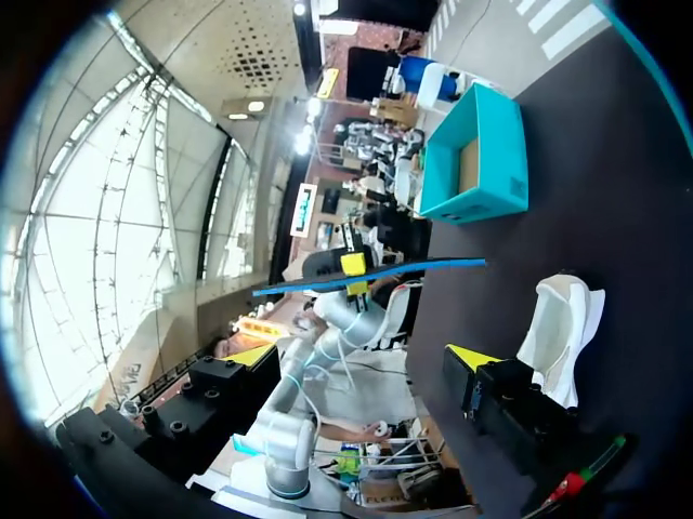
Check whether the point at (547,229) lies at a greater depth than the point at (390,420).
No.
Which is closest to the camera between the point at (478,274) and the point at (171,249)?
Should be the point at (478,274).
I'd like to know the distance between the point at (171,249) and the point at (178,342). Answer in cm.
roughly 212.6 cm
